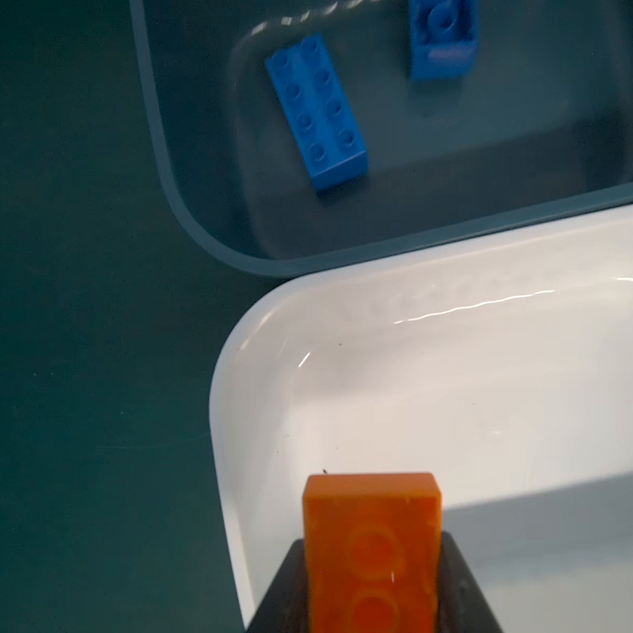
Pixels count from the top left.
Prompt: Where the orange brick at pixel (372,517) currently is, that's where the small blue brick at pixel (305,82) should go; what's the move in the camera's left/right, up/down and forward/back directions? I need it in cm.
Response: Right 3.3 centimeters, then down 16.0 centimeters, then back 10.7 centimeters.

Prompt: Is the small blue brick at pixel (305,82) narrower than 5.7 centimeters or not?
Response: Yes.

